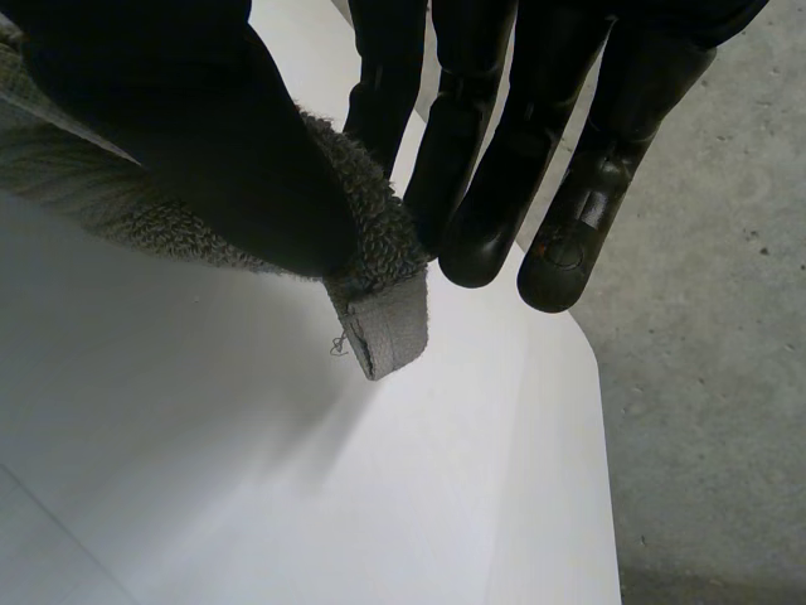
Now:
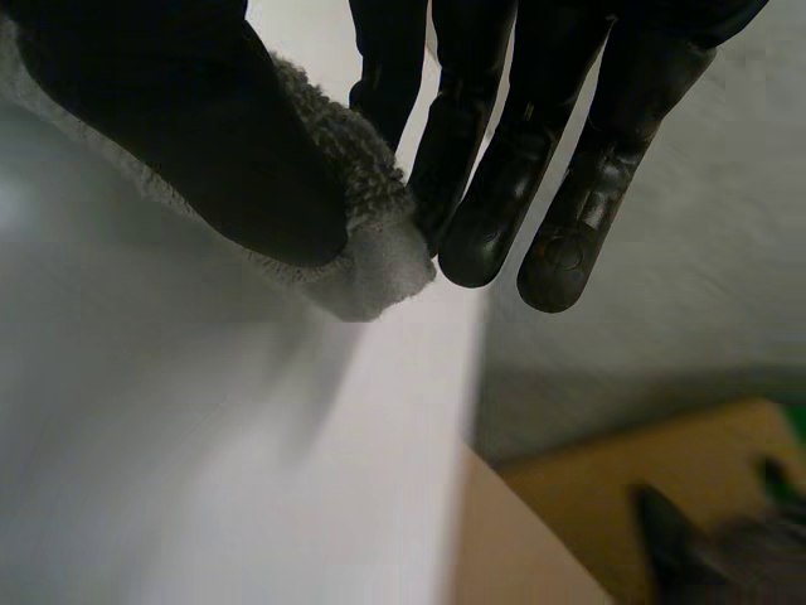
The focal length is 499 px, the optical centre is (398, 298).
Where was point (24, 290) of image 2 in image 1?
out of view
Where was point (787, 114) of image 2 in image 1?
out of view
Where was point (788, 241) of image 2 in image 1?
out of view
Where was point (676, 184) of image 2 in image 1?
[789, 378]
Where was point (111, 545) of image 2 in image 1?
out of view
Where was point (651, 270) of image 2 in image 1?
[766, 465]
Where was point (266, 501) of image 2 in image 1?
out of view
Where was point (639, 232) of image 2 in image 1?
[747, 424]
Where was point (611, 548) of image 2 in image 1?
out of view
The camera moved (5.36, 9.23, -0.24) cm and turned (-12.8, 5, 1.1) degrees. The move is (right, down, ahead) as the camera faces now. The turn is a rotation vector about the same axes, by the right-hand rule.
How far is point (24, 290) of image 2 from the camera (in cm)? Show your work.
Same point in image 1: out of view, so can't triangulate
Depth by eye: about 13.0 cm
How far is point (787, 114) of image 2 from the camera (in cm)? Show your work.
Same point in image 1: out of view, so can't triangulate
Depth by eye: about 53.1 cm
